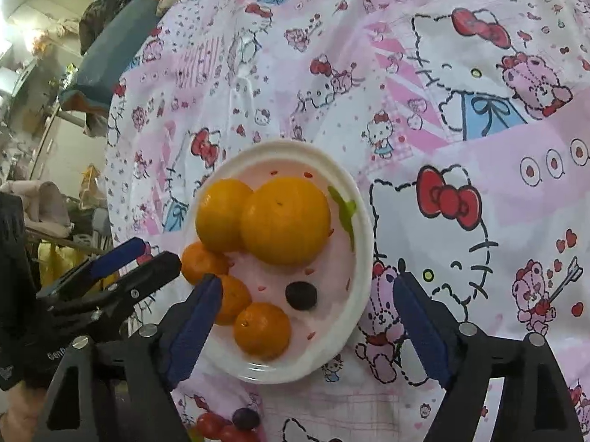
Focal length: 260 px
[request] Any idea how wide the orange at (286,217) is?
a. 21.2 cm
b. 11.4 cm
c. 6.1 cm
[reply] c. 6.1 cm
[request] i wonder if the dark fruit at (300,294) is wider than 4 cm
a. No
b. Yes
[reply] a. No
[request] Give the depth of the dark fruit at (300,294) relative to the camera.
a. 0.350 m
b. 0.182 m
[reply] b. 0.182 m
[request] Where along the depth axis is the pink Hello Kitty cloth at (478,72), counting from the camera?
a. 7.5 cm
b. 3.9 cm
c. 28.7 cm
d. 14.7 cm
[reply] d. 14.7 cm
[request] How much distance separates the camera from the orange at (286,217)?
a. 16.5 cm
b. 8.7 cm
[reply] a. 16.5 cm
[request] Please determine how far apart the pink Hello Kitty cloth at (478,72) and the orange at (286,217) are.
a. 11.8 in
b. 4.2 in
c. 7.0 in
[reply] c. 7.0 in
